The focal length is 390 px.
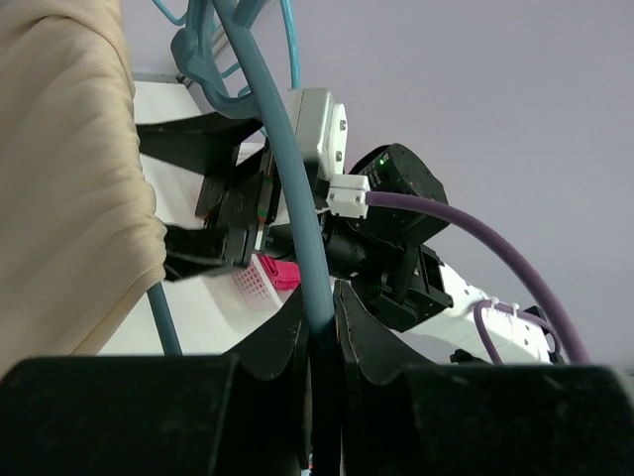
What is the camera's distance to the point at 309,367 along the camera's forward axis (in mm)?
99

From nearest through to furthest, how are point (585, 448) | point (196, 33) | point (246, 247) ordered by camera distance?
point (585, 448) < point (196, 33) < point (246, 247)

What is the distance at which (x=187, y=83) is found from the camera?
3.019 ft

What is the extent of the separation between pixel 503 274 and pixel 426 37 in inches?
18.68

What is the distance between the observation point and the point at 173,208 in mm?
711

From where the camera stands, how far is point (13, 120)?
0.611 ft

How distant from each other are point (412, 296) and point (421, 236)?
0.055m

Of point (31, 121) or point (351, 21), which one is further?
point (351, 21)

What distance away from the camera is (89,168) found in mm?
175

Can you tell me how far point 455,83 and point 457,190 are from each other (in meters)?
0.199

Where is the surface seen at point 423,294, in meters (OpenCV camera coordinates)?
(0.083, 0.045, 0.317)

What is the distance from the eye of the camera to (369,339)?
0.286 ft

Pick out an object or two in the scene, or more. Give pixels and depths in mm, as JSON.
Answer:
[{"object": "trousers", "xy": [69, 178], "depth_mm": 175}]

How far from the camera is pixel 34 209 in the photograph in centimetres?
17.4

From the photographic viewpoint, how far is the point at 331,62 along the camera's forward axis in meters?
0.792

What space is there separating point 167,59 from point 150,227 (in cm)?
82.2

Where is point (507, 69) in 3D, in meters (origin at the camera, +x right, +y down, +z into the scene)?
(0.322, -0.292, 0.665)

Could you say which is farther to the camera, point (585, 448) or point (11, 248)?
point (11, 248)
